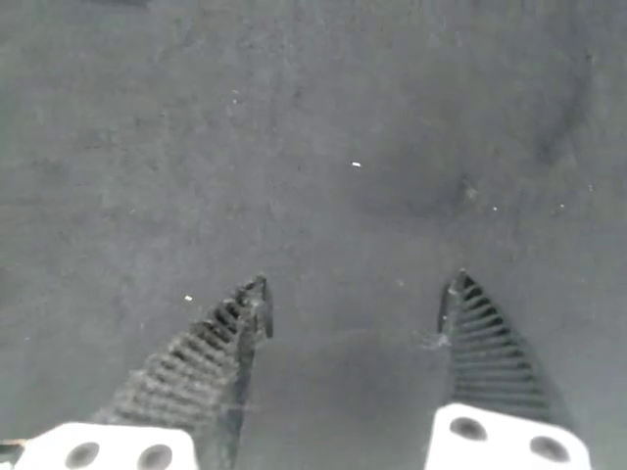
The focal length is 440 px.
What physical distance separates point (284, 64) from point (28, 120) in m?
0.093

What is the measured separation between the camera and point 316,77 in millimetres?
163

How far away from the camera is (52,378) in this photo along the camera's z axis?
185 millimetres

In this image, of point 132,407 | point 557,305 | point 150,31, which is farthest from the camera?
point 557,305

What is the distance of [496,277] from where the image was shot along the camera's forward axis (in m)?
0.194

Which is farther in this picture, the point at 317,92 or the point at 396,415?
the point at 396,415

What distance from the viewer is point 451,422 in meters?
0.077

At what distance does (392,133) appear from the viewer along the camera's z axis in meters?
0.171

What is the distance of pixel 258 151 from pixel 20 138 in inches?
3.34

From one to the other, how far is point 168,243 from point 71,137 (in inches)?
2.00

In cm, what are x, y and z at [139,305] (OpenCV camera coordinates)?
(-7.5, 2.9, 18.0)

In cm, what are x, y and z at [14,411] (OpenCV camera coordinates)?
(-13.2, 7.6, 18.8)

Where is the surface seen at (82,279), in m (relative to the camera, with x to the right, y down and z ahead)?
(-0.095, 0.017, 0.175)

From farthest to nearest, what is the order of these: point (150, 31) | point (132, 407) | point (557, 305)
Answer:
1. point (557, 305)
2. point (150, 31)
3. point (132, 407)

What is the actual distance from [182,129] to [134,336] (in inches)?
3.44

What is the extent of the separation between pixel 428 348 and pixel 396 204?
0.071 meters

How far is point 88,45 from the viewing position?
153mm

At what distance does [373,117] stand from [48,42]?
0.384 feet

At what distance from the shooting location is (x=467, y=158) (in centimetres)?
17.7

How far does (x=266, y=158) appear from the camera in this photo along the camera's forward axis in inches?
6.64

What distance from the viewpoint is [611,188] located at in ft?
0.616

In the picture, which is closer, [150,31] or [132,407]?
[132,407]

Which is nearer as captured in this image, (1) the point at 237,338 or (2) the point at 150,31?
(1) the point at 237,338
